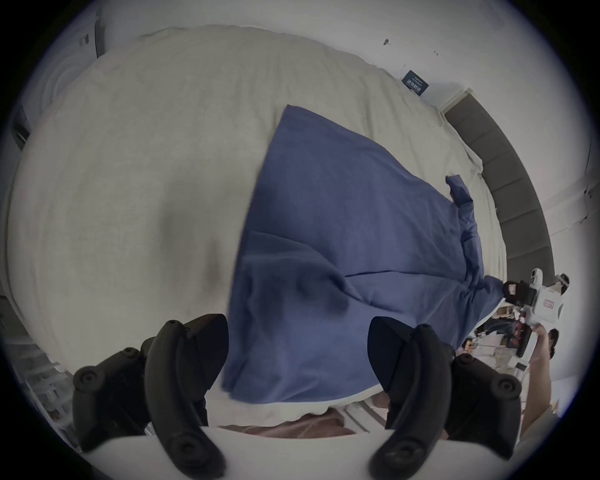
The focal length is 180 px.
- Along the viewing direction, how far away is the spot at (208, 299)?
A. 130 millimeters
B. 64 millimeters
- A. 130 millimeters
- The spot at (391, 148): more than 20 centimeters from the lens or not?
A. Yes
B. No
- A. Yes
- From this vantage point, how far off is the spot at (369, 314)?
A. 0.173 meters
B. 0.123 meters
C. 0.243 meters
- A. 0.173 meters
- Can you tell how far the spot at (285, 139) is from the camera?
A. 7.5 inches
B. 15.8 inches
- A. 7.5 inches
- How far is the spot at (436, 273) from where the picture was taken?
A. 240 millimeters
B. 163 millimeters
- A. 240 millimeters
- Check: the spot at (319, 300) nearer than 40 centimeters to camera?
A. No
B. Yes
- B. Yes
